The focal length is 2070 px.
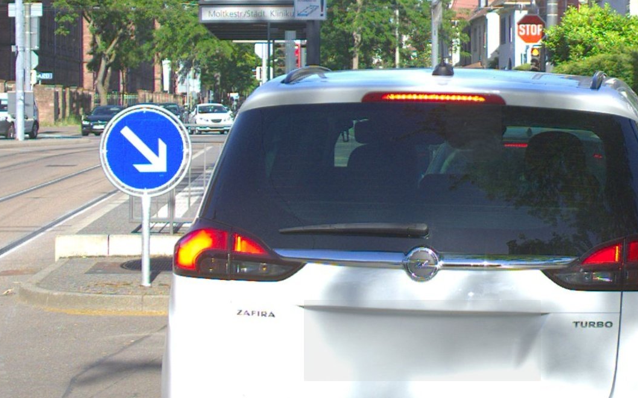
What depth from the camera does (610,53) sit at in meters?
57.0

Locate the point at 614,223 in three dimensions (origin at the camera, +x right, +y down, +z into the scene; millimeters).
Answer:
(881, 75, 6147)

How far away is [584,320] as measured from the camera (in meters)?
6.19

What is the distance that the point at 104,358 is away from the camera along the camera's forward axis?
1219 cm

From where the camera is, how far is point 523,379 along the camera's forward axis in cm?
621

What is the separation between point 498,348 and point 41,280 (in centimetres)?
1119

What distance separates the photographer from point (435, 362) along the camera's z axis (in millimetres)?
6380

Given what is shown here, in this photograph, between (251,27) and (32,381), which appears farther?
(251,27)

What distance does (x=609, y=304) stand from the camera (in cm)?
619

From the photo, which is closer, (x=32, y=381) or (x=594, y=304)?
(x=594, y=304)

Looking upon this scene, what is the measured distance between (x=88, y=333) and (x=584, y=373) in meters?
7.50

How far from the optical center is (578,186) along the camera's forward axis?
624 centimetres

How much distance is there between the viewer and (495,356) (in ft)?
21.0

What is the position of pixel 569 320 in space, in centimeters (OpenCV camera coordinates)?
(75, 36, 618)

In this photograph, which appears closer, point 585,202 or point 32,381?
point 585,202

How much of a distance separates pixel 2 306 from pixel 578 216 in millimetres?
9403

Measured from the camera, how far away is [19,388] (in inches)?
431

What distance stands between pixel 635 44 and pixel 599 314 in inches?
2010

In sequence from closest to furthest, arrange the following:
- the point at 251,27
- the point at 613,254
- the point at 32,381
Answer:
the point at 613,254
the point at 32,381
the point at 251,27

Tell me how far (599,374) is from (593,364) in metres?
0.04

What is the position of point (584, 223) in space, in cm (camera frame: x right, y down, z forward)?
(80, 7, 618)

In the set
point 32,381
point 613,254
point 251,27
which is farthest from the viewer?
point 251,27

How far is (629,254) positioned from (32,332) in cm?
786
